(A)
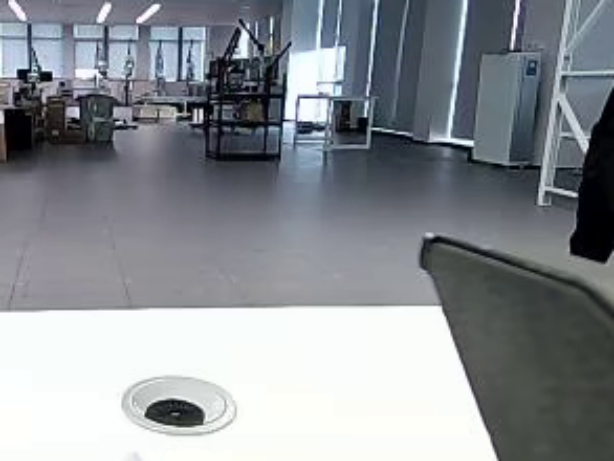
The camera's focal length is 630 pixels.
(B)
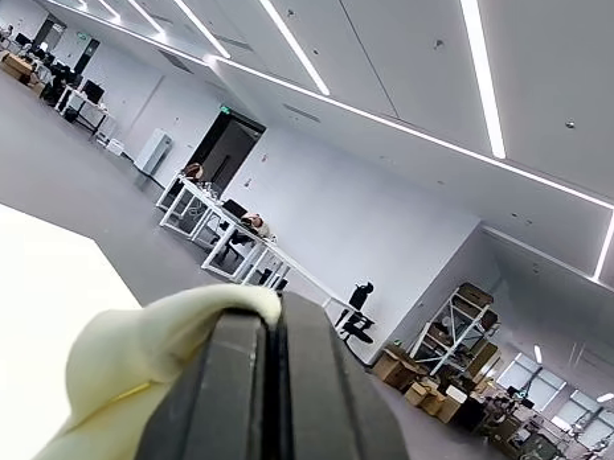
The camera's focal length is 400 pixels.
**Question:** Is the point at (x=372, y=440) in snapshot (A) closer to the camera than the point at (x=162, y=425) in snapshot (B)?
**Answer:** No.

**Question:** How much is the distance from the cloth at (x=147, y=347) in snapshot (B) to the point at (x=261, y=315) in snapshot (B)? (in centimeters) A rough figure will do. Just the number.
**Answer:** 3

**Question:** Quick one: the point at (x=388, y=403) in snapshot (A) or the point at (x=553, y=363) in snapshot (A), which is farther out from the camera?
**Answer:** point at (x=388, y=403) in snapshot (A)

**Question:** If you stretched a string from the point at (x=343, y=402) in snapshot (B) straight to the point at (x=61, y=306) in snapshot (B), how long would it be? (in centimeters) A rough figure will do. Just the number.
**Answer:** 66

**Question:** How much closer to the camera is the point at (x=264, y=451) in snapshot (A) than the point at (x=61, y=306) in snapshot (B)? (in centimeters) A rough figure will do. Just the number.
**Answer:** 25

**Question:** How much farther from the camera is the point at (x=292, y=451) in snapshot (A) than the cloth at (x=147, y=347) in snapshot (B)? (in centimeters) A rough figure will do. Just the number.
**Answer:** 25

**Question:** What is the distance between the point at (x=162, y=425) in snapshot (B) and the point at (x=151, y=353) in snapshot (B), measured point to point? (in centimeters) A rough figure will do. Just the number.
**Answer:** 3

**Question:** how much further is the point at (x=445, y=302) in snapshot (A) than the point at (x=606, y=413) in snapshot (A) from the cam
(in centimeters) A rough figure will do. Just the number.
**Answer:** 3

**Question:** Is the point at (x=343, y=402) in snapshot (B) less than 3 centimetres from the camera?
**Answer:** No.

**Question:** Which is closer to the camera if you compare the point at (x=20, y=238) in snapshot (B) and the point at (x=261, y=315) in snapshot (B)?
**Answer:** point at (x=261, y=315) in snapshot (B)

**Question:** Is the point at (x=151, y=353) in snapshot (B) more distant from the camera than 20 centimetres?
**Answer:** No.

